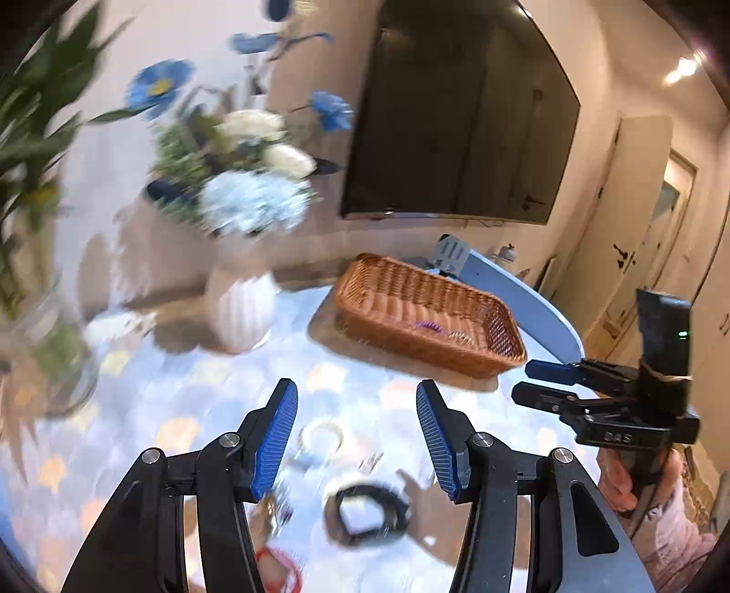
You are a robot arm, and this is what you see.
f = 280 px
The spot at (497, 279) has a depth from the camera of 566 millimetres.
Straight-line distance, the spot at (154, 192) to the spot at (465, 343): 471 millimetres.
In this image, the depth of the spot at (321, 280) is roughly 494 millimetres.
In this image, the depth of the spot at (586, 235) is roughly 1663 millimetres.
The spot at (493, 308) lies at roughly 481 millimetres from the camera.
